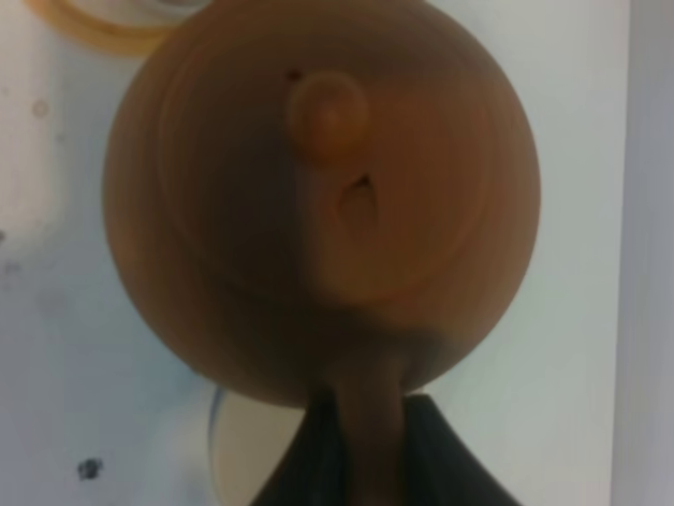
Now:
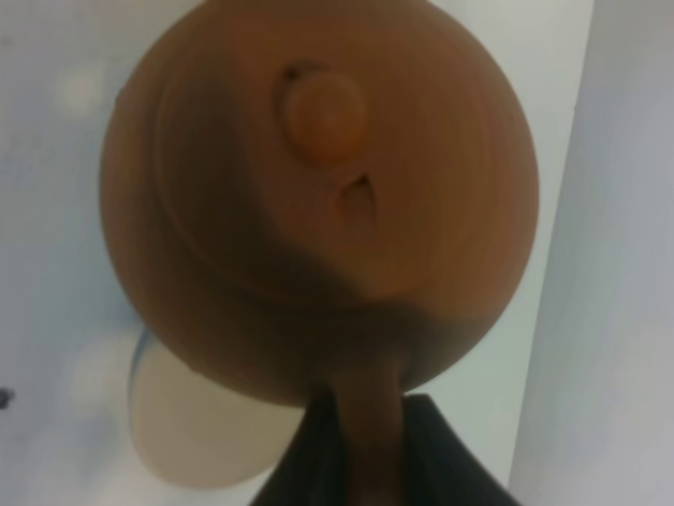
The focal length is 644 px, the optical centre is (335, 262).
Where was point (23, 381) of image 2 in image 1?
[109, 449]
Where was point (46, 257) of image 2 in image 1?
[120, 329]
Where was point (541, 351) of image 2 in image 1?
[627, 363]
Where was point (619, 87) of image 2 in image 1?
[670, 85]
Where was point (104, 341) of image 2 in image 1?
[181, 402]
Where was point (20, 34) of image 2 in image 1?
[76, 131]
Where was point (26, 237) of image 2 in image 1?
[100, 314]
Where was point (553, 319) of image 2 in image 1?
[635, 328]
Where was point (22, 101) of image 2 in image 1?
[83, 191]
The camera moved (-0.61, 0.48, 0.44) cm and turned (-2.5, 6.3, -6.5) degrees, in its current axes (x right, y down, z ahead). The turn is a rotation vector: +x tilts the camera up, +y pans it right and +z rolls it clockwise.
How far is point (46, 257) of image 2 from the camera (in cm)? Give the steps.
In image 1: (120, 329)
Lens distortion: small
Without the rotation = (120, 329) rotated by (2.5, -6.3, 6.5) degrees = (34, 273)
Disparity in y = 273 - 257 = 16 px
Pixels from centre = 273 - 262 = 11 px
Depth = (focal length * move down - pixels from centre * move ahead) / disparity = (644 * 0.48 - 11 * 0.44) / 16 = (309.12 - 4.84) / 16 = 304.28 / 16 = 19.0 cm
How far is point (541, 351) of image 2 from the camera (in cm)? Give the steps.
In image 1: (627, 363)
Lens distortion: small
Without the rotation = (627, 363) rotated by (2.5, -6.3, 6.5) degrees = (533, 358)
Disparity in x = 533 - 541 = -8 px, too small to triangulate
Depth by eye: about 49.4 cm
